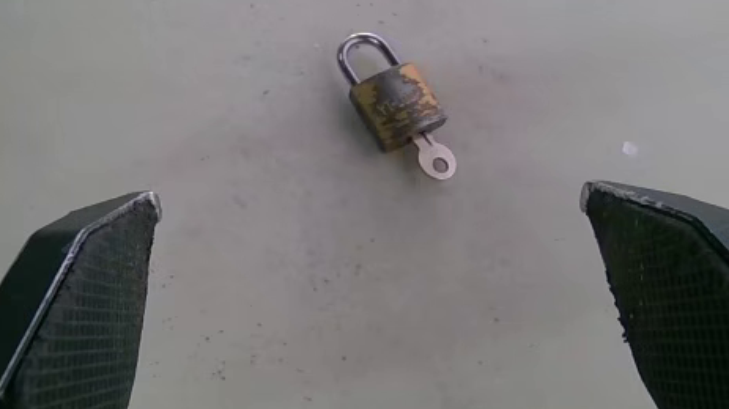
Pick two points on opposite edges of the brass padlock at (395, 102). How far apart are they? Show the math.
True span: about 6.1 cm
Edges: (352, 34), (443, 178)
Span in the image = sqrt((443 - 352)^2 + (178 - 34)^2) = 170 px
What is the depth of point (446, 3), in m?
0.233
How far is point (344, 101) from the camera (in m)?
0.212
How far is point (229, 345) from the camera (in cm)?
17.4
